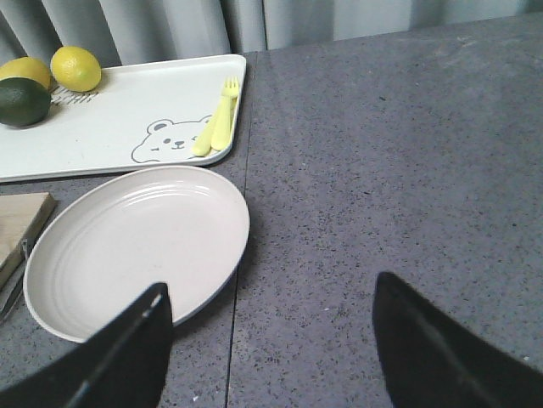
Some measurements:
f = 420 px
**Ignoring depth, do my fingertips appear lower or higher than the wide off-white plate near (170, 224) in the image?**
Lower.

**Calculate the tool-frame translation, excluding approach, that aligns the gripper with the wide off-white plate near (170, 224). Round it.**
Left 10 cm; down 10 cm.

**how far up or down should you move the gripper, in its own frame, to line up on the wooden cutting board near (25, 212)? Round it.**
Down 10 cm.

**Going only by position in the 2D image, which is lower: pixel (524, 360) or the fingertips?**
Pixel (524, 360).

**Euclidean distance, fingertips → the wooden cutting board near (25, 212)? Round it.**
41 cm.

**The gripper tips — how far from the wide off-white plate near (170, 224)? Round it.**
31 cm.

